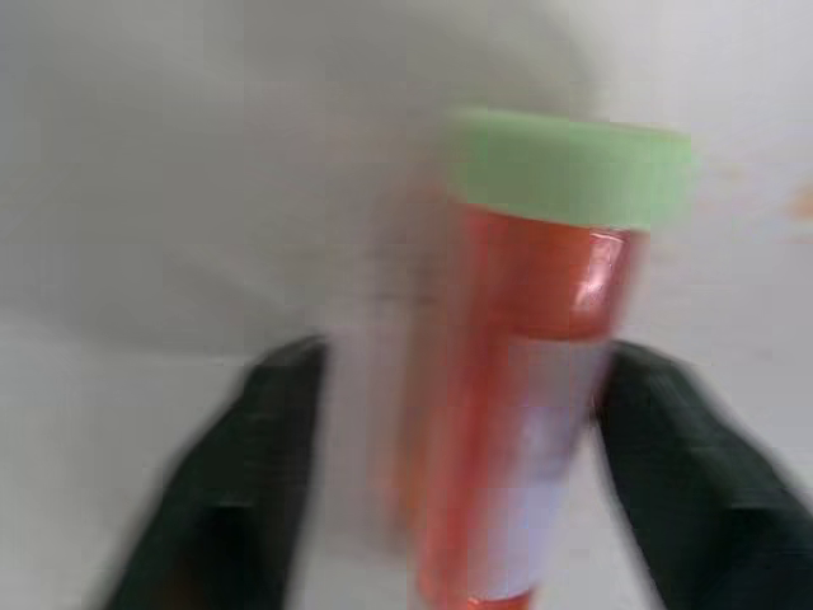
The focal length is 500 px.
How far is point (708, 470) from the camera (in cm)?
6.4
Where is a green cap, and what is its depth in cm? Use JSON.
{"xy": [529, 165], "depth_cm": 7.0}
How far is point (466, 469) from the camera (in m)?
0.091
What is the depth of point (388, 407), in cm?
10.8
